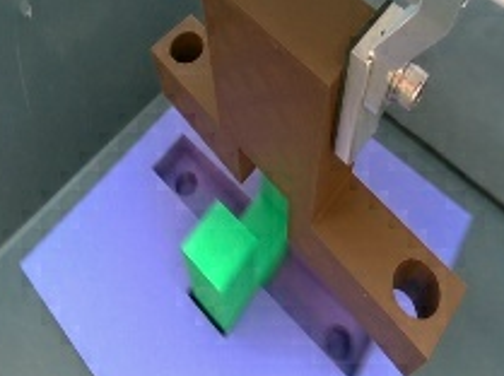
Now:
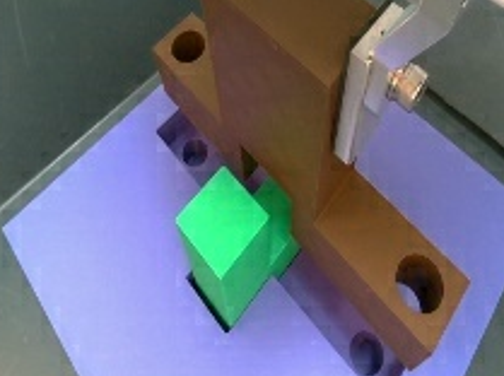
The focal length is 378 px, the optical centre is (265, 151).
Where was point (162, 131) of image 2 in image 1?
[157, 166]
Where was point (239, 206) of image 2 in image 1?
[233, 231]
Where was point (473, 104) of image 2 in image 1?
[421, 124]
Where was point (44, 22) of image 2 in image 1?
[44, 75]
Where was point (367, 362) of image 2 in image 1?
[340, 350]
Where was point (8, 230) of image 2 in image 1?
[26, 265]
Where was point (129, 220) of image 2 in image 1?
[133, 248]
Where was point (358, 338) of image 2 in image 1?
[331, 331]
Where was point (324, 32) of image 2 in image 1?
moved
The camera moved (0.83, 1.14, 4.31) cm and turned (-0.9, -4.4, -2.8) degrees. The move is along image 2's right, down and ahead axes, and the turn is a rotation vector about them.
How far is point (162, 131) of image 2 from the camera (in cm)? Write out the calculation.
Same point in image 1: (157, 166)
Lens distortion: small
With the camera's turn undone = (157, 166) rotated by (0.9, 4.4, 2.8) degrees = (187, 155)
Shift in x = 187 - 162 = 25 px
Pixels from centre = 187 - 265 = -78 px
Depth = (focal length × move right - pixels from centre × move ahead) / shift = (378 × 0.83 - (-78) × 4.31) / 25 = (313.74 - (-336.18)) / 25 = 649.92 / 25 = 26.0 cm
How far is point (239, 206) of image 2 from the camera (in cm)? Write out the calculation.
Same point in image 1: (233, 231)
Lens distortion: small, but non-square pixels can throw off triangulation
Depth by eye ≈ 16.8 cm
